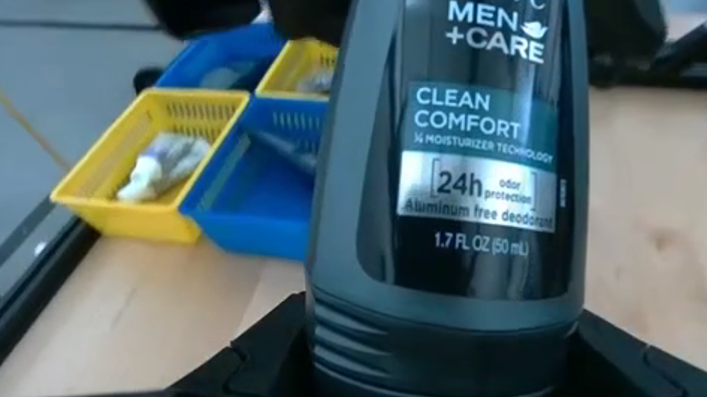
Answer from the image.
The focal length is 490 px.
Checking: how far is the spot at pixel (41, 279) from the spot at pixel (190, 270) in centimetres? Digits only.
10.9
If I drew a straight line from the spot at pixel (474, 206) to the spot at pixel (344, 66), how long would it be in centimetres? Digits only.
2.8
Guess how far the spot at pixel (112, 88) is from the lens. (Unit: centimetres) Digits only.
226.1
